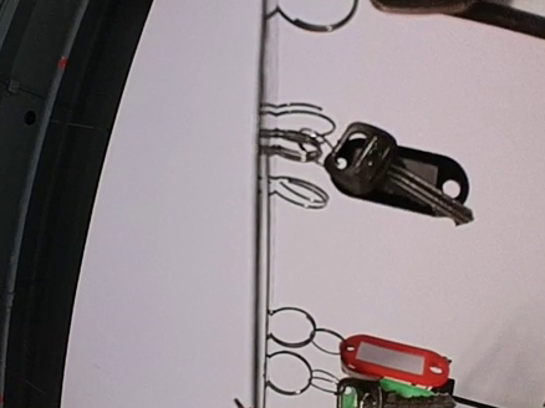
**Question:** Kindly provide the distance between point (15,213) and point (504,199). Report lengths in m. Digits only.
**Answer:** 2.81

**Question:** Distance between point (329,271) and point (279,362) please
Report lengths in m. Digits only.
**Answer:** 0.19

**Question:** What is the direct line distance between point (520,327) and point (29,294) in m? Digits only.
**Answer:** 3.00

